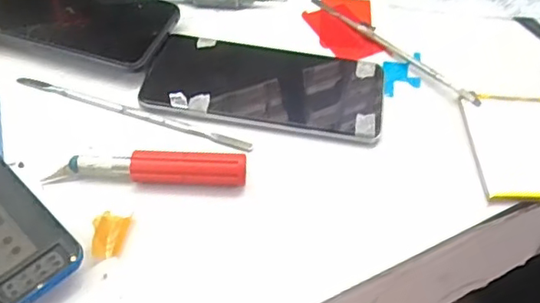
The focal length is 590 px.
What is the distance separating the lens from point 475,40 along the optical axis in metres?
0.458

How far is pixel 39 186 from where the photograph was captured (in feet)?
1.149

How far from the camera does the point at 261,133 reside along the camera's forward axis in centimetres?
38.4

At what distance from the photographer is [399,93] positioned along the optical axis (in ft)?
1.369

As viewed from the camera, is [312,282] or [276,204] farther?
[276,204]

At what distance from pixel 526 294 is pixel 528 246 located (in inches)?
28.60

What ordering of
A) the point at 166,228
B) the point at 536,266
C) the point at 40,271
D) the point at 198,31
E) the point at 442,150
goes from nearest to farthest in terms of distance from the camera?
the point at 40,271
the point at 166,228
the point at 442,150
the point at 198,31
the point at 536,266

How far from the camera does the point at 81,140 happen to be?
1.234 feet

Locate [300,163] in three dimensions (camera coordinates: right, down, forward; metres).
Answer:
(0.019, 0.007, 0.371)

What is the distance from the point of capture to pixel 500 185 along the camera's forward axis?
359 millimetres

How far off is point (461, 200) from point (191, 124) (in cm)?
17.4

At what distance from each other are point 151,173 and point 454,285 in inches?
8.81

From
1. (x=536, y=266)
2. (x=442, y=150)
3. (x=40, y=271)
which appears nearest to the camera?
(x=40, y=271)

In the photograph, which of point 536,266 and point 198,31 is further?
point 536,266

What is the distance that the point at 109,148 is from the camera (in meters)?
0.374

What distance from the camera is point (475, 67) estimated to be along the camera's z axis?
1.428 ft

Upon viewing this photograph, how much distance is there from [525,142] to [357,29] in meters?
0.147

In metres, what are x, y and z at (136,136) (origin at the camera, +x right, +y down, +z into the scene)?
(-0.085, -0.010, 0.379)

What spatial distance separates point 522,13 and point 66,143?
0.368m

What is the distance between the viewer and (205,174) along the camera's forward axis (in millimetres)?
345

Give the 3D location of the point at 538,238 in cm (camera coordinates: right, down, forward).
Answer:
(20.1, 6.5, 44.2)

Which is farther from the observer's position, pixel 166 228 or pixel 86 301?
pixel 166 228
